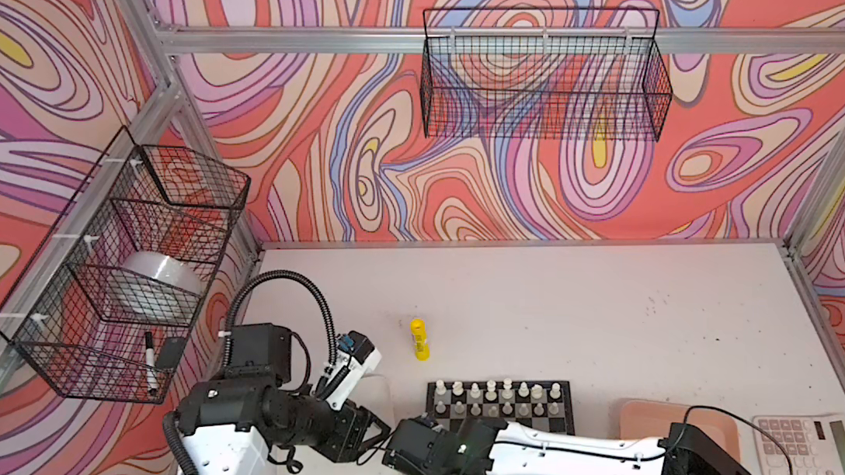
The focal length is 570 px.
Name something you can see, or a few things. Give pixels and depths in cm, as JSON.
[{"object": "clear tape roll", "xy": [176, 272], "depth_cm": 74.6}, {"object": "yellow glue stick", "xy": [418, 326], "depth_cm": 98.5}]
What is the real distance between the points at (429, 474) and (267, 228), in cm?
80.5
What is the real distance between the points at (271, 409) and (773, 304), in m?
0.976
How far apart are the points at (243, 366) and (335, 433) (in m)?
0.136
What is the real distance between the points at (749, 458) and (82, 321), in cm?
99.1
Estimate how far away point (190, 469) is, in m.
0.467
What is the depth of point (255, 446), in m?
0.508
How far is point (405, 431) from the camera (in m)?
0.667
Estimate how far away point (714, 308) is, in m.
1.135
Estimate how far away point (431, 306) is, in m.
1.129
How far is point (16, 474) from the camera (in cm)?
66.5
